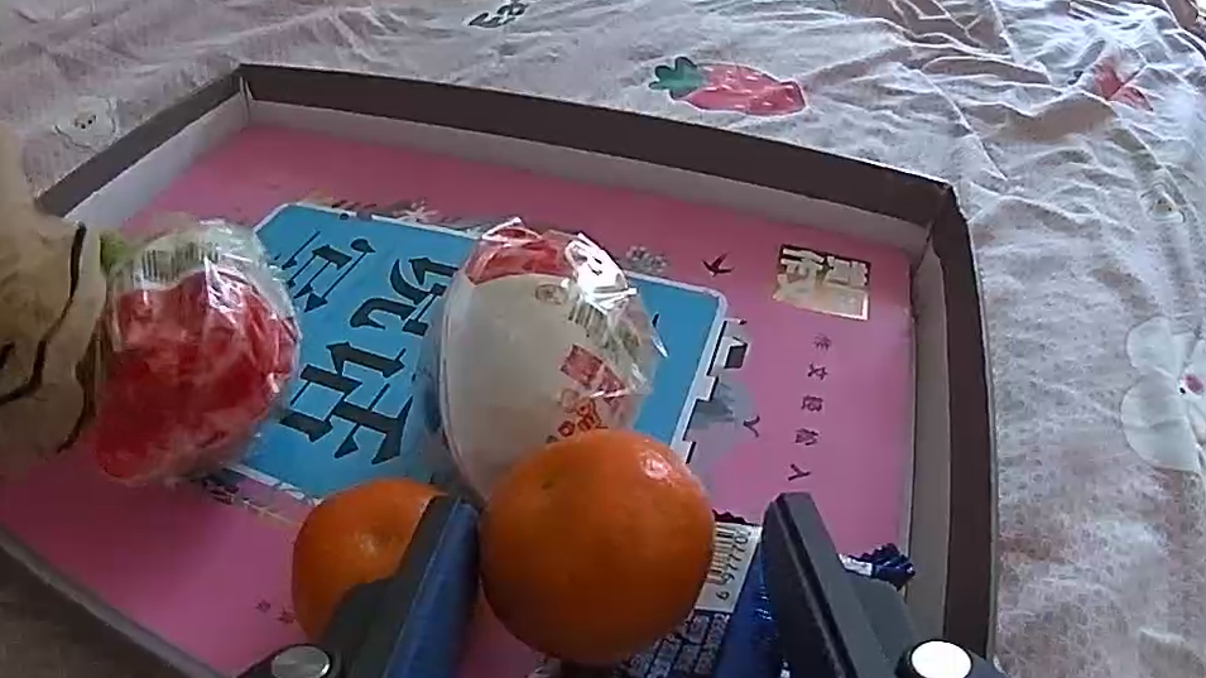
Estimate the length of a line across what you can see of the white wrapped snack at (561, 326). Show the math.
Physical size: about 4.8 cm
Edges: (434, 390), (635, 289)
Size in the image = sqrt((635 - 434)^2 + (390 - 289)^2) = 225 px
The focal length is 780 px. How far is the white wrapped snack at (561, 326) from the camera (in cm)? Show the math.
Distance = focal length * physical size / size in the image = 780 * 4.8 / 225 = 16.6 cm
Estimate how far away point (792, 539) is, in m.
0.10
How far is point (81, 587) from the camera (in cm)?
14.3
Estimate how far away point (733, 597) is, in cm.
12.9
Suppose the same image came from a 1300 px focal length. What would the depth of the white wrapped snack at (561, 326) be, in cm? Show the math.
Distance = focal length * physical size / size in the image = 1300 * 4.8 / 225 = 27.7 cm
